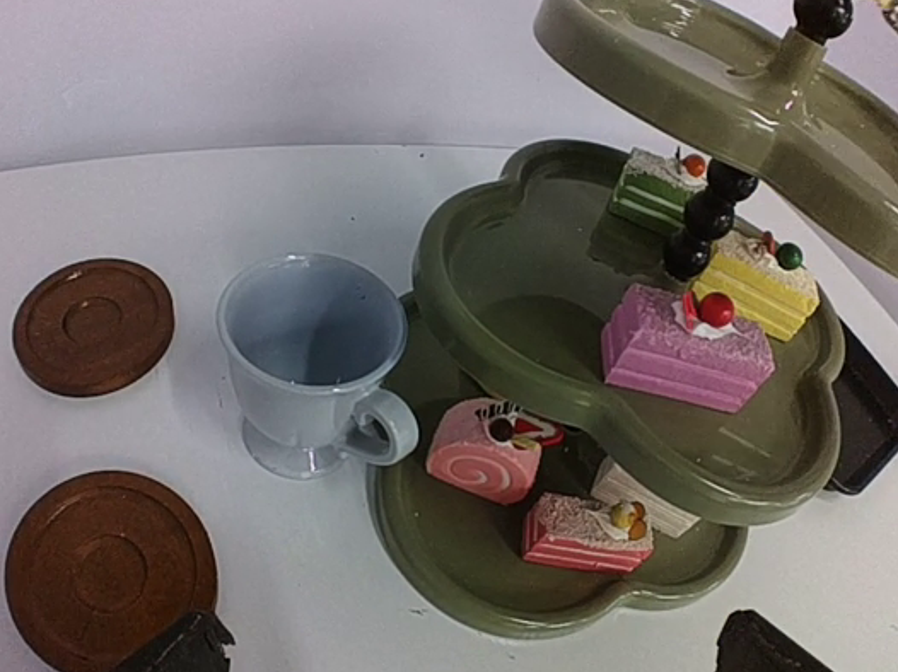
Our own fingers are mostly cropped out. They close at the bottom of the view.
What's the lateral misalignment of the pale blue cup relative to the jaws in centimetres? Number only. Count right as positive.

-8.7

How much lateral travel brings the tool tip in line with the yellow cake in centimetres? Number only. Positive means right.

15.0

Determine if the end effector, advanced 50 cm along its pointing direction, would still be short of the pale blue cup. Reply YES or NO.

NO

